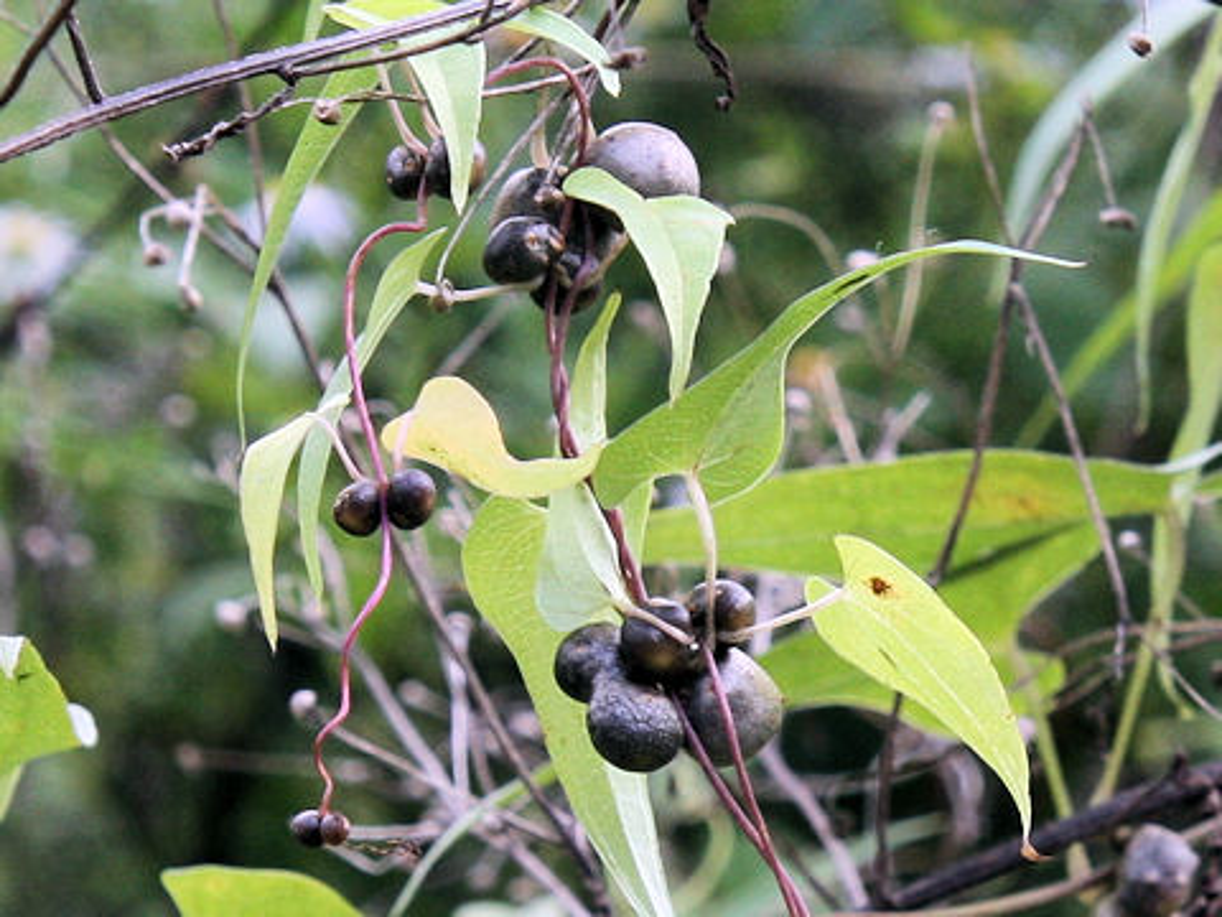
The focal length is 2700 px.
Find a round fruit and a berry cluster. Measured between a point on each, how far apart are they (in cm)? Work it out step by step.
Round fruit: pixel (744, 709), depth ≈ 27.7 cm
Berry cluster: pixel (668, 673), depth ≈ 27.6 cm
Difference across the image ≈ 0.9 cm
Depth difference = 27.7 − 27.6 = 0.1 cm
Distance = √(difference across the image² + depth difference²) = √(0.9² + 0.1²) = 0.9 cm
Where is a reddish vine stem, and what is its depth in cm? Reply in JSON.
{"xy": [380, 495], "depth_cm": 27.6}
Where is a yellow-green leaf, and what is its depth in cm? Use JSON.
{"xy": [291, 197], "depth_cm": 30.0}
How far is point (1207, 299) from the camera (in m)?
0.422
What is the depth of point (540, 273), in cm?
28.8
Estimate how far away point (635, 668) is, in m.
0.274
